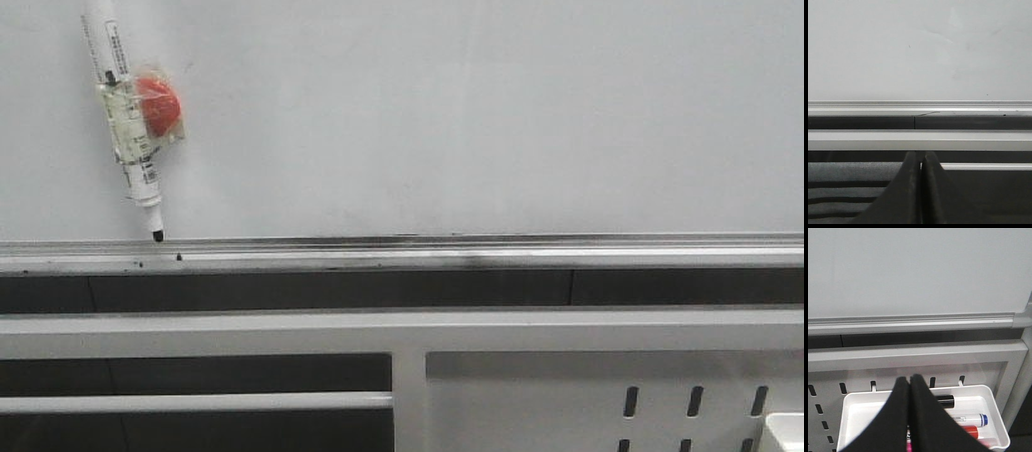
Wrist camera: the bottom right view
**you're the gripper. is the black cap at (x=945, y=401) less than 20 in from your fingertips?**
Yes

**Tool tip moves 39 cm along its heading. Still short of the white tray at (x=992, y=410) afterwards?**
No

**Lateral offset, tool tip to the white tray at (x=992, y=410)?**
Right by 11.0 cm

